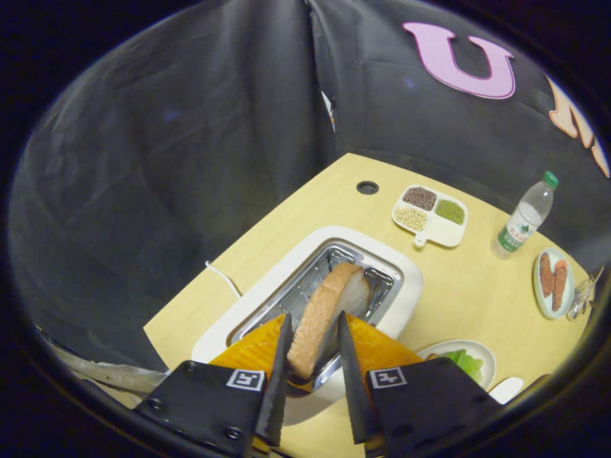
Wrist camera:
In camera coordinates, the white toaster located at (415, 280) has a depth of 5.5 in.
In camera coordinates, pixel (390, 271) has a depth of 6.0 in.
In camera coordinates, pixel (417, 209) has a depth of 14.9 in.
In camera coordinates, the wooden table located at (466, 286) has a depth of 10.3 in.
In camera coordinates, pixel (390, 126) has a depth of 19.4 in.
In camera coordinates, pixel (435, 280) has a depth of 11.3 in.
